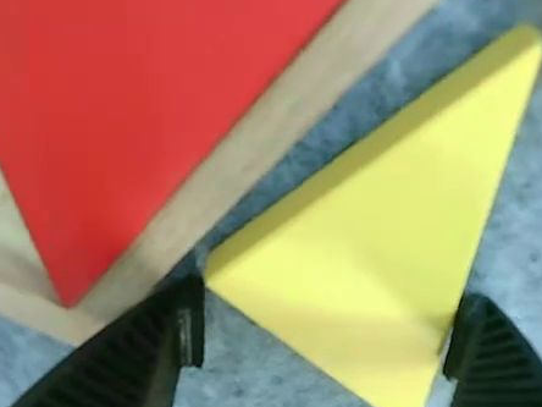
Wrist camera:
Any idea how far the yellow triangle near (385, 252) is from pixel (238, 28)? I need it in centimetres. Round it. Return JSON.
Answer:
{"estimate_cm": 5}
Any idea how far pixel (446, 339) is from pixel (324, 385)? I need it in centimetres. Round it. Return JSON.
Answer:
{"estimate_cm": 3}
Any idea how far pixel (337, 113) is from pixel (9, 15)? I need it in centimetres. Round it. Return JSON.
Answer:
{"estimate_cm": 5}
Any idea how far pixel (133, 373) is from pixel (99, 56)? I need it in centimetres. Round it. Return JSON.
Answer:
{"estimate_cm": 5}
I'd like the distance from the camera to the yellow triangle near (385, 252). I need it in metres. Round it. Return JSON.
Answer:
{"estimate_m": 0.10}
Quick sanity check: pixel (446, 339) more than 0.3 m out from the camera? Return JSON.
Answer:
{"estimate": false}
